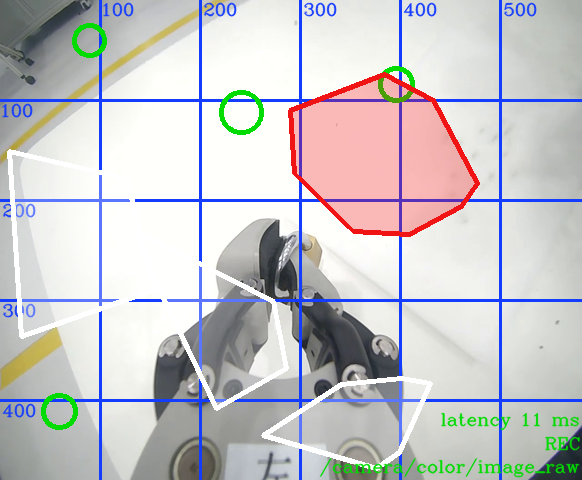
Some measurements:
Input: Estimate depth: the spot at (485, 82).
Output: Approx. 20.7 centimeters
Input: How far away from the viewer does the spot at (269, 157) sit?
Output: Approx. 21.8 centimeters
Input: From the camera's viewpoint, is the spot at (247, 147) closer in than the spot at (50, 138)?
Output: Yes
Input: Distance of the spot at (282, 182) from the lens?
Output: Approx. 21.1 centimeters
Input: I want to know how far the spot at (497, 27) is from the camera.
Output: Approx. 22.2 centimeters
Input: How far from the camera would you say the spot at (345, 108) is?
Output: Approx. 22.0 centimeters
